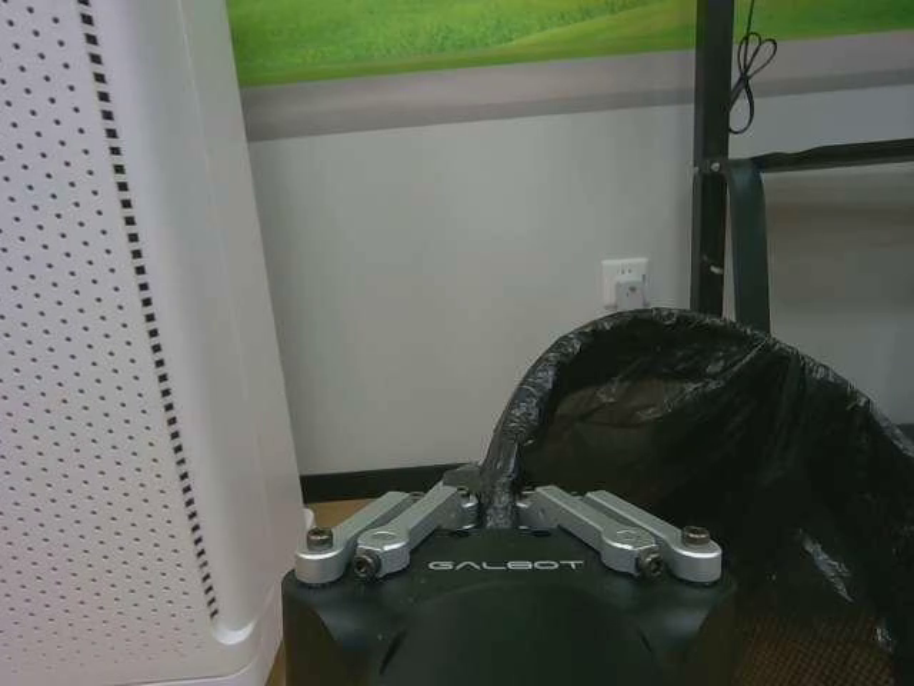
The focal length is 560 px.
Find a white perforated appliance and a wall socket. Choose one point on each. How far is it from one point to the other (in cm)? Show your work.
White perforated appliance: at (150, 500), depth ≈ 52.8 cm
Wall socket: at (623, 275), depth ≈ 101.9 cm
Offset in the image plane ≈ 65.2 cm
Depth offset = 101.9 − 52.8 = 49.1 cm
Straight-line distance = √(offset in the image plane² + depth offset²) = √(65.2² + 49.1²) = 81.6 cm
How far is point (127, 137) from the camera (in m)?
0.461
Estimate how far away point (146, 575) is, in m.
0.548
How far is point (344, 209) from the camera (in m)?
0.989
